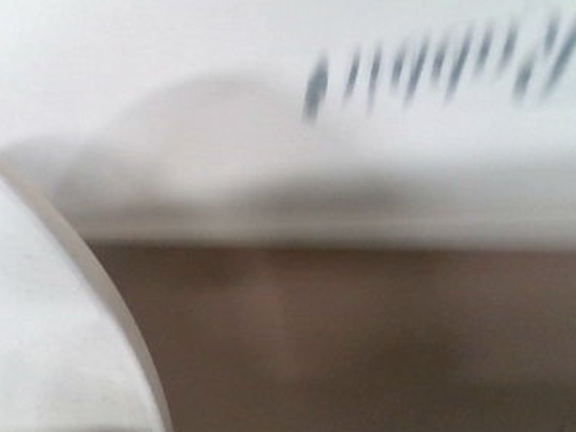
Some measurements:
Q: Estimate depth: the surface at column 519, row 24. [millimeters]
A: about 166 mm
Q: How far does the camera sit from the surface at column 536, row 278, in millimeters?
A: about 175 mm
Q: Which sits in front relative to the camera, the surface at column 77, row 175 or the surface at column 395, row 102?
A: the surface at column 395, row 102
Q: From this vantage point, how far off is the surface at column 288, row 387, in millimeters?
A: about 217 mm
Q: How far does the surface at column 135, row 293 lie from the point of view of this shot, in millimeters?
A: about 243 mm
Q: Range to the surface at column 167, row 281, in millimeters?
A: about 234 mm
Q: What's the as-the-crow-flies distance from the surface at column 167, row 281 to the surface at column 288, row 387, in millimeters?
A: about 62 mm
